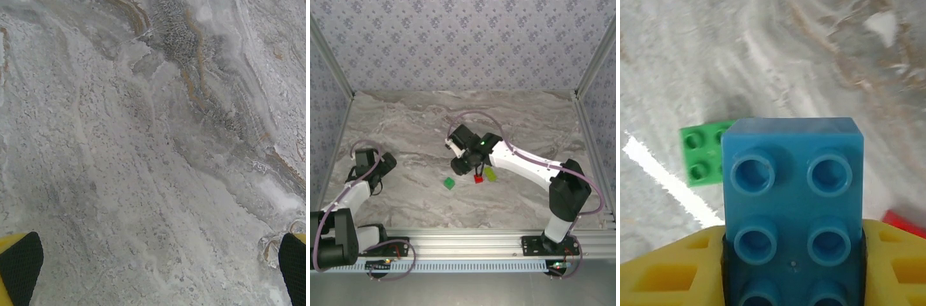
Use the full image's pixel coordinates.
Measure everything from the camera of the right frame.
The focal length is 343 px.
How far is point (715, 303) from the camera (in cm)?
6.9
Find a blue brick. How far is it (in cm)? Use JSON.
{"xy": [791, 208], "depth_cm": 7.8}
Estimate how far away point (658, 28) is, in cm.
21.9
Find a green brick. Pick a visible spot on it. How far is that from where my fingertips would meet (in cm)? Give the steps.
Where the fingertips would meet: at (793, 241), depth ≈ 9.3 cm
Green brick: at (702, 153), depth ≈ 18.2 cm
Forward = object depth − fingertip depth = 18.2 − 9.3 = 8.9 cm
Right of the fingertips ≈ -4.7 cm
Down from the fingertips ≈ -1.3 cm
Straight-line distance = √(forward² + right² + down²) = √(8.9² + (-4.7)² + (-1.3)²) = 10.1 cm
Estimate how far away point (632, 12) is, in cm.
22.0
